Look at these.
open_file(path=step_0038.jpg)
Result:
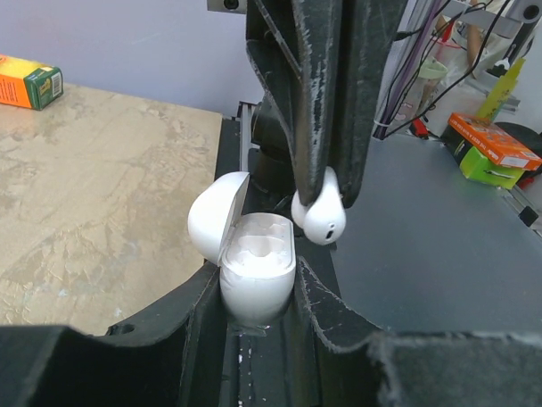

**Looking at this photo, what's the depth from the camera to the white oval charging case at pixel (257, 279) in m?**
0.102 m.

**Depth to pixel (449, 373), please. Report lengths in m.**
0.031 m.

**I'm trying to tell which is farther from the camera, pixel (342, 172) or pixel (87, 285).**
Pixel (87, 285).

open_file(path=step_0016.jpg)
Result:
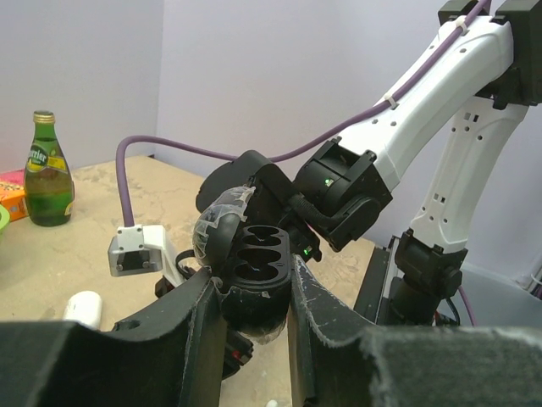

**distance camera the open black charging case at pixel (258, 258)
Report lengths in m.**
0.129 m.

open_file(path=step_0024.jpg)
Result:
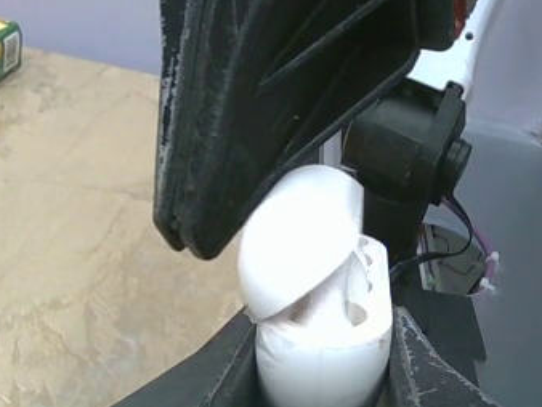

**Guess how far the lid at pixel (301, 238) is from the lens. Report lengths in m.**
0.114 m.

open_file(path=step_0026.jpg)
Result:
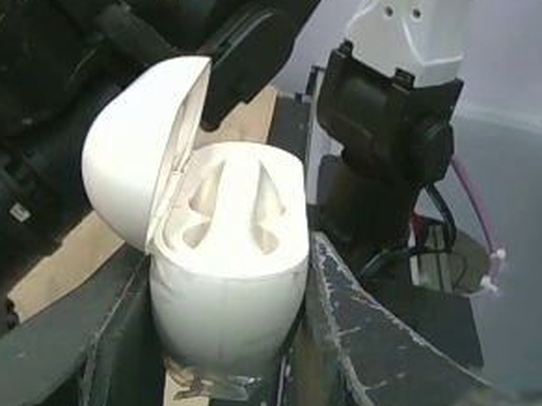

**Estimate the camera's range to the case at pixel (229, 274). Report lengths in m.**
0.103 m.

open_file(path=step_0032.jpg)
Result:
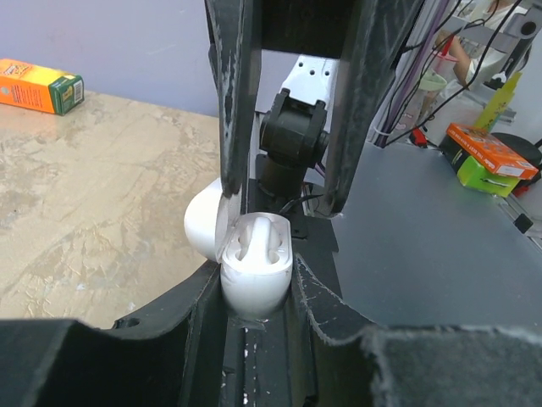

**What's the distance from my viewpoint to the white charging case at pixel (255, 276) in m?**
0.101 m.

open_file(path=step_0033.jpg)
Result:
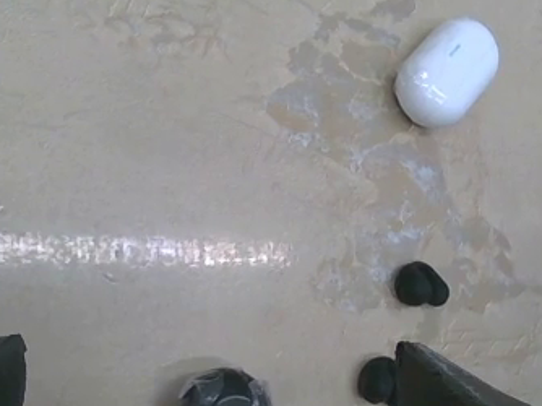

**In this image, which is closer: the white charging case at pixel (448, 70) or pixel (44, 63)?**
Pixel (44, 63).

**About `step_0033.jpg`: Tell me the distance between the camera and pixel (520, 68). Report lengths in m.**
0.373 m.

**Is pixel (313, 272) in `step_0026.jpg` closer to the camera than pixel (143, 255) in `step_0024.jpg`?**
Yes.

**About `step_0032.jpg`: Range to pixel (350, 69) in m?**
0.094 m.

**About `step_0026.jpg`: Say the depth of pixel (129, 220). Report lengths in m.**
0.109 m.

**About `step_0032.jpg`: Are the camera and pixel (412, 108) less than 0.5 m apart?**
No.

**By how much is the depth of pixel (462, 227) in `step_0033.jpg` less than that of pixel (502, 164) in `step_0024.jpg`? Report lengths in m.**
0.341 m.

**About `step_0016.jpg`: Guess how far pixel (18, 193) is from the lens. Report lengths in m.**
0.541 m.

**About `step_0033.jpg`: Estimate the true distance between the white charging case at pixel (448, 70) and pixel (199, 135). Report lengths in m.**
0.128 m.

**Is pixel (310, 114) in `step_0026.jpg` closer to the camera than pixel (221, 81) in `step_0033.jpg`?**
No.

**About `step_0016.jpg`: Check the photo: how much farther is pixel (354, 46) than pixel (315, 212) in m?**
0.423 m.

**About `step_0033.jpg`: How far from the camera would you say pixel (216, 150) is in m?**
0.273 m.

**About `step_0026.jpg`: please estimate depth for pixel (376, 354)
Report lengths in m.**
0.087 m.

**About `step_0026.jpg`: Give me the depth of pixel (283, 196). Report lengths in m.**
0.124 m.

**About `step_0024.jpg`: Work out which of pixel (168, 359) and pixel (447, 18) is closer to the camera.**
Pixel (447, 18).

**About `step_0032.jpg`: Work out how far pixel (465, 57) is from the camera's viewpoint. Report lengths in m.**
0.803 m.

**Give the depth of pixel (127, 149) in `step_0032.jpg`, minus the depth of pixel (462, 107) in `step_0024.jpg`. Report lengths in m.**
0.103 m.

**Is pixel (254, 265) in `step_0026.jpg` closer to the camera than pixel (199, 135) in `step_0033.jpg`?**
Yes.

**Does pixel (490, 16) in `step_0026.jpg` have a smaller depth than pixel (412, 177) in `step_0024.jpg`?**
No.

